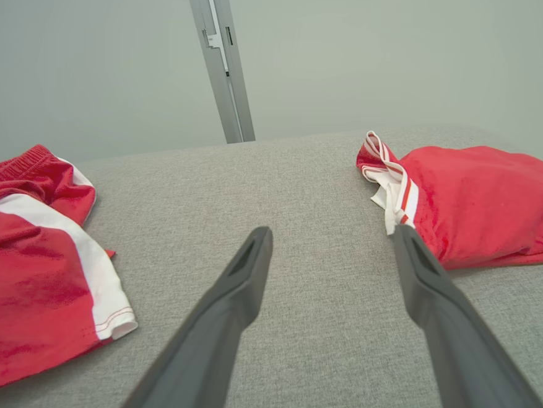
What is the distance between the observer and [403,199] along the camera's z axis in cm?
22.2

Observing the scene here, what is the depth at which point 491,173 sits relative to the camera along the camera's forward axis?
24.6 centimetres

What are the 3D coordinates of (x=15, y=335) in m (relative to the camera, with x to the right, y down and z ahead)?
(-0.155, 0.080, 0.201)

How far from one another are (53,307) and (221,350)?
0.666ft

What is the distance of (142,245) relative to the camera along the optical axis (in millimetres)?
289

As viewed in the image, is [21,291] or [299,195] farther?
[299,195]

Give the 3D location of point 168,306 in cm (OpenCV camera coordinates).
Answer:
(-7.3, 7.4, 23.0)

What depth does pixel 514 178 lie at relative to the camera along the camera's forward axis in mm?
240

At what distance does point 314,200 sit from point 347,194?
0.035 m

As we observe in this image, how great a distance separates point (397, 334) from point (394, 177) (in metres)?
0.144

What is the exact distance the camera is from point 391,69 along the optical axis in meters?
0.631

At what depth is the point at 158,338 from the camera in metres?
0.211

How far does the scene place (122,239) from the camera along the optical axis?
11.79 inches

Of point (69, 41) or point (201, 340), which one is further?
point (69, 41)

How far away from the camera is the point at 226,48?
0.632 metres

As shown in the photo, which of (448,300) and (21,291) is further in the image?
(21,291)

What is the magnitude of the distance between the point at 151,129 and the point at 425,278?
74.5 centimetres

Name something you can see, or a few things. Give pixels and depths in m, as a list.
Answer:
- garment (6, 286): 0.207 m
